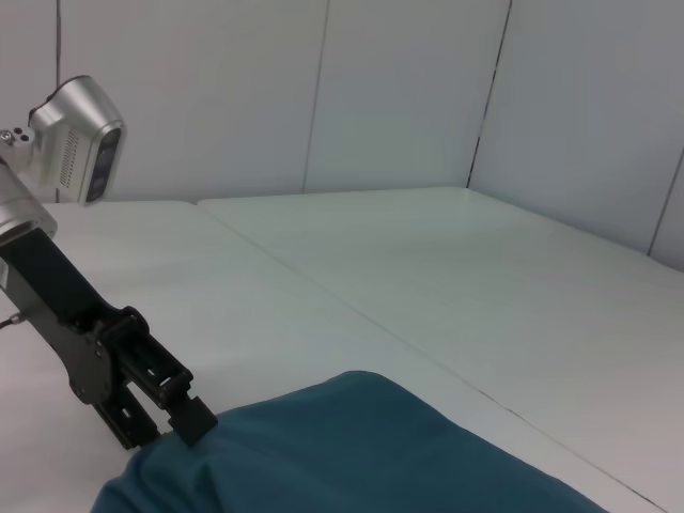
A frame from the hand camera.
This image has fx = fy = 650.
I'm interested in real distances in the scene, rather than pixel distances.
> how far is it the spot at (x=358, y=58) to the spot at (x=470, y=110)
29.4 cm.
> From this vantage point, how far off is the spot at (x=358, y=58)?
106.0 cm.
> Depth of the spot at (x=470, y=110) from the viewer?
125.1 cm.
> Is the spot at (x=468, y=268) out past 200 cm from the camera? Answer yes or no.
No.
